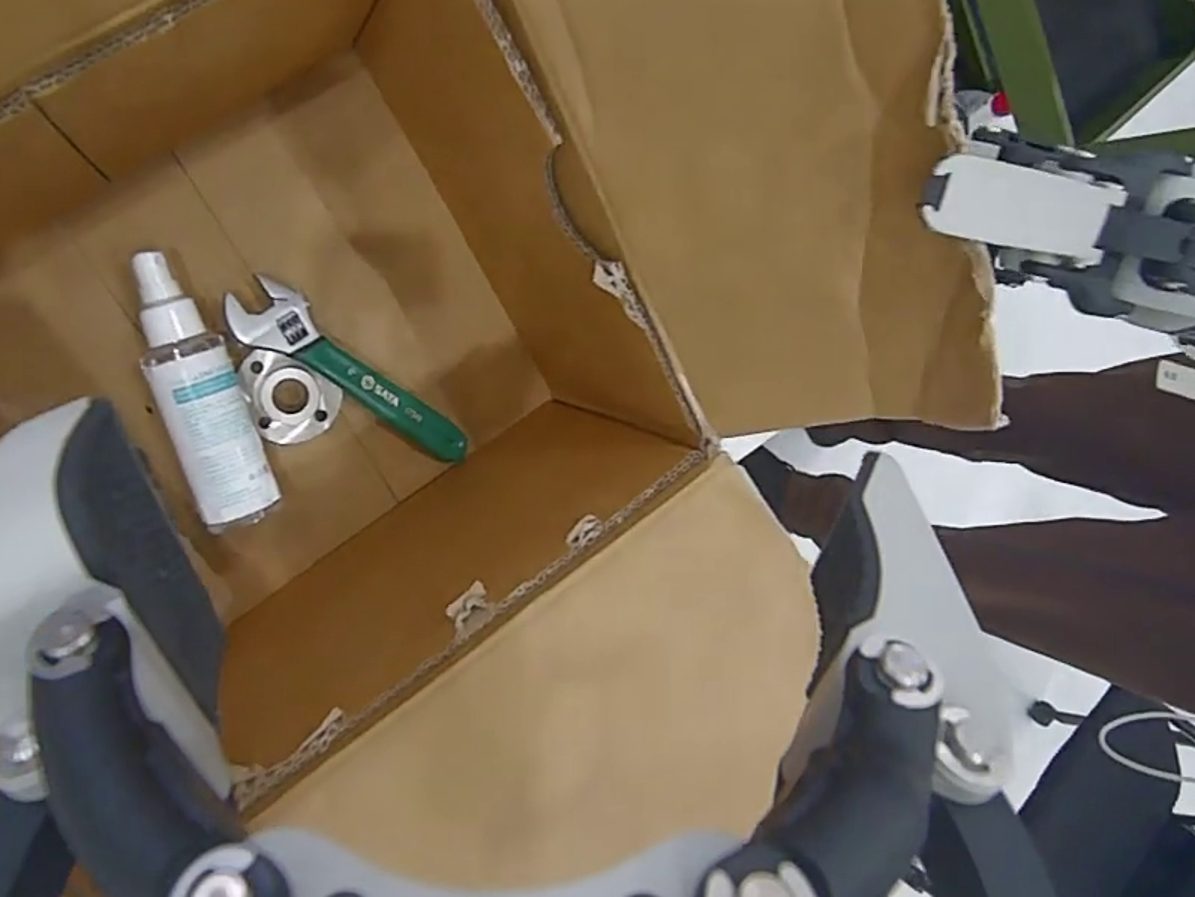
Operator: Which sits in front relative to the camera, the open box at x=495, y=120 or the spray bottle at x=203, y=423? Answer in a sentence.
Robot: Of the spray bottle at x=203, y=423 and the open box at x=495, y=120, the one nearer the lens is the open box.
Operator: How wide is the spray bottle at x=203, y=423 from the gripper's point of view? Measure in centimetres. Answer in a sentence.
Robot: For the spray bottle at x=203, y=423, the width is 4.1 centimetres.
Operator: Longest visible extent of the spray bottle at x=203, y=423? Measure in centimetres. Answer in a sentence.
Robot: At its longest, the spray bottle at x=203, y=423 measures roughly 13.8 centimetres.
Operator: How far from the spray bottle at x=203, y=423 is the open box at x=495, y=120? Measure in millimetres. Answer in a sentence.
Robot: The direct distance between the open box at x=495, y=120 and the spray bottle at x=203, y=423 works out to 192 millimetres.
